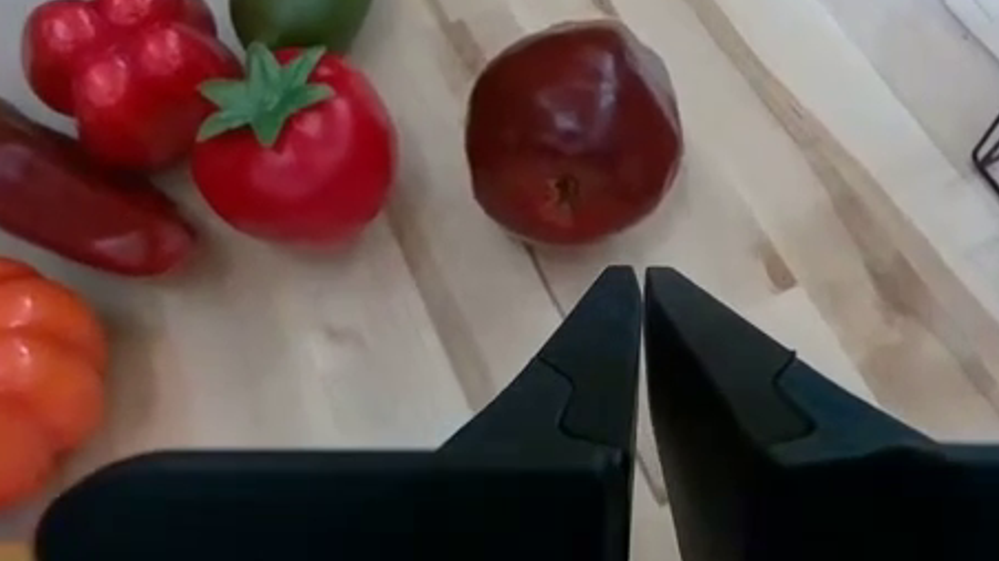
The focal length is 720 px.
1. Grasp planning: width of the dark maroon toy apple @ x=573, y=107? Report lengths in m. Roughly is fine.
0.07m
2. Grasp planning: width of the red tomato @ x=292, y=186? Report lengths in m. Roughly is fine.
0.06m
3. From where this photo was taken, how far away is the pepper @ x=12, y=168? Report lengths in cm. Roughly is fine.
25cm
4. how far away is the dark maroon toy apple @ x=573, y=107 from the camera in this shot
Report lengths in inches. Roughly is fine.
9in
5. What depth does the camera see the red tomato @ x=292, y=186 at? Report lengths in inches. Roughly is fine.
9in
